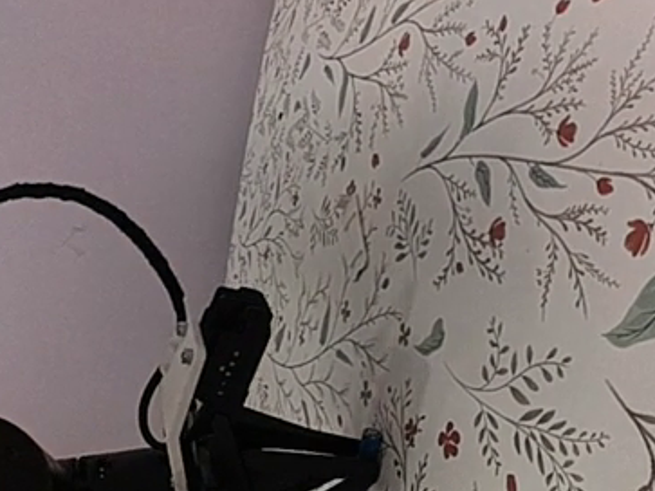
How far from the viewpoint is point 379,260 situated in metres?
0.352

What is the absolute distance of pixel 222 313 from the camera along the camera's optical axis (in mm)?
255

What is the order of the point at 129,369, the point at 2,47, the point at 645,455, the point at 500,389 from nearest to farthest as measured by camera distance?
1. the point at 645,455
2. the point at 500,389
3. the point at 2,47
4. the point at 129,369

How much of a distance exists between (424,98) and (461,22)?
47 millimetres

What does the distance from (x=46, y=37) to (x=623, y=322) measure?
2.557 ft

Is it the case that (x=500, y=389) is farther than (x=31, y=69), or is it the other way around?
(x=31, y=69)

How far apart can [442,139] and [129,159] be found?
573mm

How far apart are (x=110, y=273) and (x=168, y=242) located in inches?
3.52

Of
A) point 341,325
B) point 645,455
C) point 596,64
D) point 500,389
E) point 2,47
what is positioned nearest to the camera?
point 645,455

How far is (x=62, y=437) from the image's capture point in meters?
0.790

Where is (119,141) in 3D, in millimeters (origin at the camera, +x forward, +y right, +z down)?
(769, -271, -137)

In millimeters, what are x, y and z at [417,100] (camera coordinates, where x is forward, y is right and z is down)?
(334, 49, -81)

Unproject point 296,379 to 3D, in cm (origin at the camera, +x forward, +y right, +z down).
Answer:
(46.6, -2.4, 10.3)

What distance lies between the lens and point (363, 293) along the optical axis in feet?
1.204

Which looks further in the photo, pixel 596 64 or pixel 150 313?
pixel 150 313

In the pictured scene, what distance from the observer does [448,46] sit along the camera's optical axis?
307 millimetres

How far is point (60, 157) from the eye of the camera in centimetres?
74.8

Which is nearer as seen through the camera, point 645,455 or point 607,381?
point 645,455

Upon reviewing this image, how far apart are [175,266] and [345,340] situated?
1.550ft

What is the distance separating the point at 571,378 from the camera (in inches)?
7.63

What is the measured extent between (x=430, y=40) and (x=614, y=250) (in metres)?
0.190

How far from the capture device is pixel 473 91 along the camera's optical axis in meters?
0.279

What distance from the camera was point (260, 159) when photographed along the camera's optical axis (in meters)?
0.688
